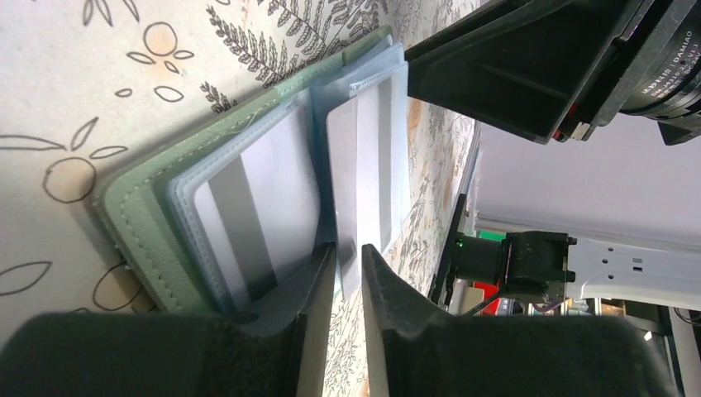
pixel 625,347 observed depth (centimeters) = 3.2
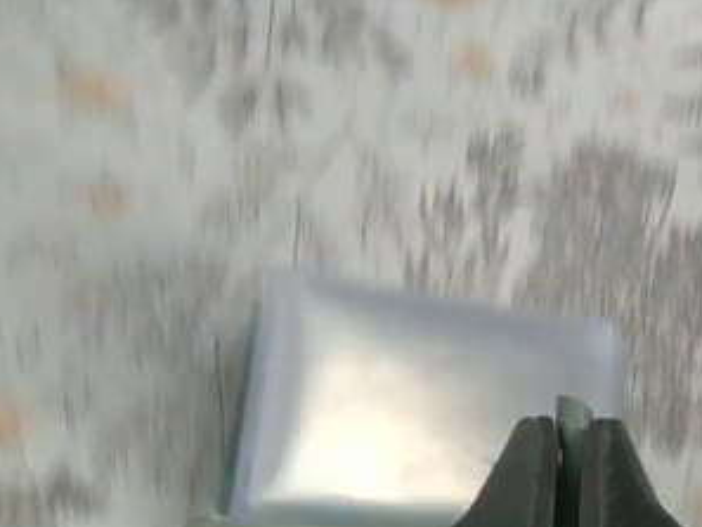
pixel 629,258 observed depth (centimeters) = 37.5
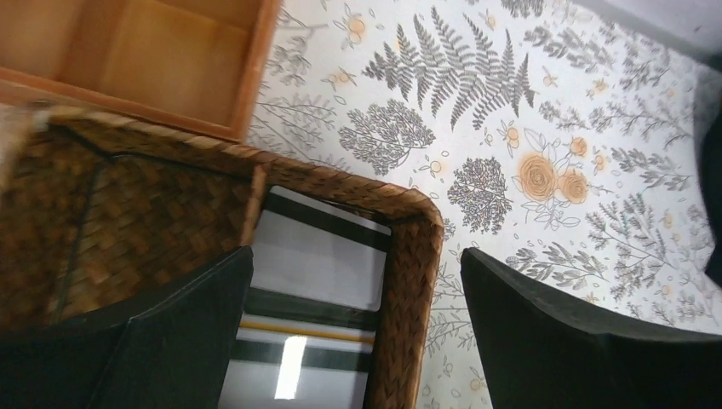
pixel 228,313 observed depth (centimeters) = 12.3
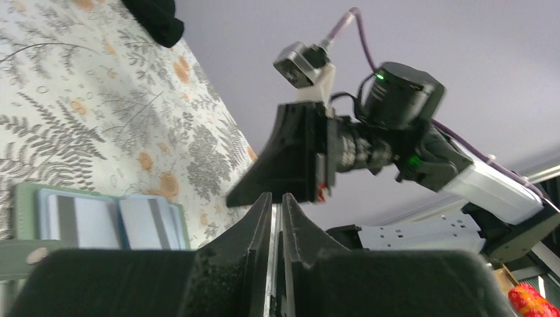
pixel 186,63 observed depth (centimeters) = 53.2
